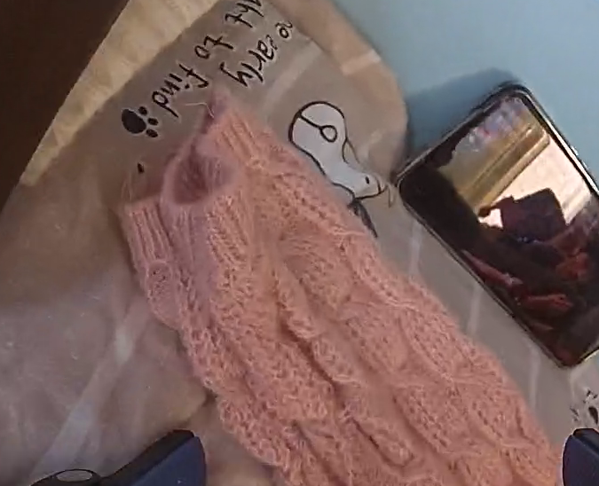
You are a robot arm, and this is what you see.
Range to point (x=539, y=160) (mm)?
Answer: 287 millimeters.
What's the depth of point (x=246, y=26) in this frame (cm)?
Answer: 22.9 centimeters.
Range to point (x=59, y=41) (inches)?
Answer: 4.9 inches.
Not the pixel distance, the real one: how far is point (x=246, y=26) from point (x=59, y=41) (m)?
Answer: 0.114 meters.
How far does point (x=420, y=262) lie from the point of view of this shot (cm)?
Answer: 26.8 centimeters.
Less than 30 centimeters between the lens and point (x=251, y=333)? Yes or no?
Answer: Yes.
